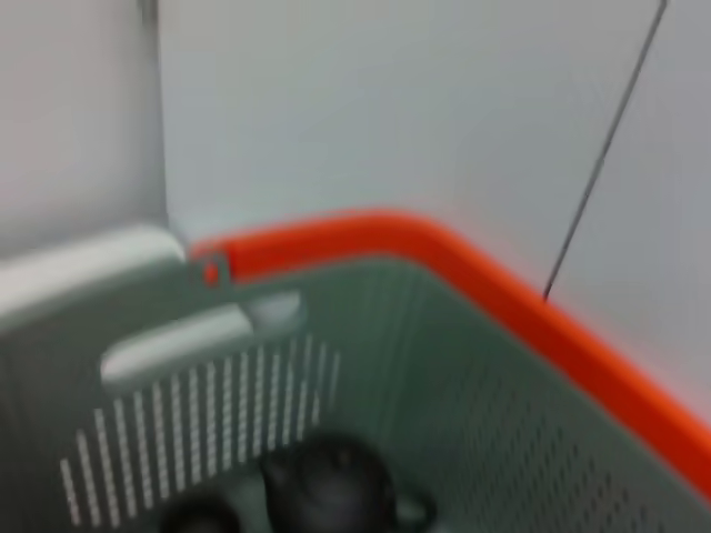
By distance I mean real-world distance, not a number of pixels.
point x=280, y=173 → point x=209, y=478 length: 237 mm
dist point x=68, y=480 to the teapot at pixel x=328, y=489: 138 mm
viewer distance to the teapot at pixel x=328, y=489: 389 mm
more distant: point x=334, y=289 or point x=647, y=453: Point x=334, y=289
